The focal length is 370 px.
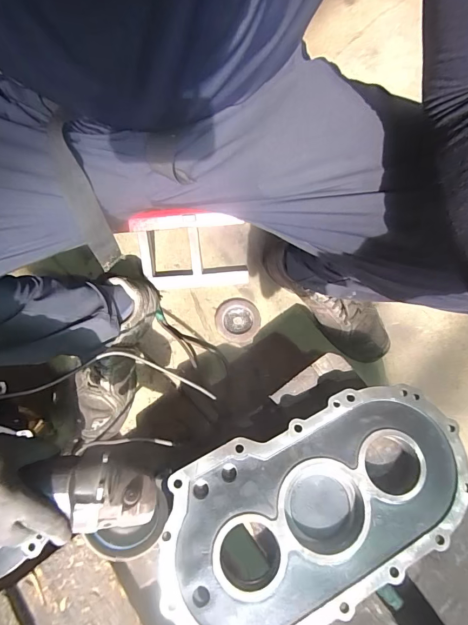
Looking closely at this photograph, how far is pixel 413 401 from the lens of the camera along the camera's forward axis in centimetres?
51.6

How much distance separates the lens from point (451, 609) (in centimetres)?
44.5

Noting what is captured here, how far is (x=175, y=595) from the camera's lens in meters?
0.418

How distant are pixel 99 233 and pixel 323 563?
47.0 centimetres

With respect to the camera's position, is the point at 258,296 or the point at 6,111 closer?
the point at 6,111

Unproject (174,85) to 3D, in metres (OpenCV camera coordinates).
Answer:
(-0.047, -0.177, 0.295)

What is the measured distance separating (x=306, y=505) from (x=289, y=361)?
0.272 m

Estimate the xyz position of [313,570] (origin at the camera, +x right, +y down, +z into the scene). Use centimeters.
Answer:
(9.4, 30.7, 43.5)

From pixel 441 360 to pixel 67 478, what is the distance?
0.659 metres

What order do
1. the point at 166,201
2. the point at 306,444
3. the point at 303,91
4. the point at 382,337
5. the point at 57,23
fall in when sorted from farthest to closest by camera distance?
the point at 382,337 > the point at 306,444 > the point at 166,201 > the point at 303,91 > the point at 57,23

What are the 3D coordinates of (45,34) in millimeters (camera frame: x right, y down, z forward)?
(-112, -164, 225)

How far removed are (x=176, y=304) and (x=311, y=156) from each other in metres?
0.467

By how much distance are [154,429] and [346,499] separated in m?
0.347

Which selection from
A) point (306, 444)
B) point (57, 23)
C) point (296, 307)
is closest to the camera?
point (57, 23)

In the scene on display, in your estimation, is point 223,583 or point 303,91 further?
point 223,583

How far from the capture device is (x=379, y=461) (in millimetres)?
518

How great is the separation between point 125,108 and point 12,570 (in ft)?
1.854

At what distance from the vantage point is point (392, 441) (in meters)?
0.524

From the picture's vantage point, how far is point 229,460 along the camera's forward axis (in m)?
0.473

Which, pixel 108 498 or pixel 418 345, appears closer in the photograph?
pixel 108 498

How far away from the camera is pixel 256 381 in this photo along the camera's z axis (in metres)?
0.695

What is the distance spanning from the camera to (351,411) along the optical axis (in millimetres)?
502

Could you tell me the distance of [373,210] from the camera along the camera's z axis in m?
0.315
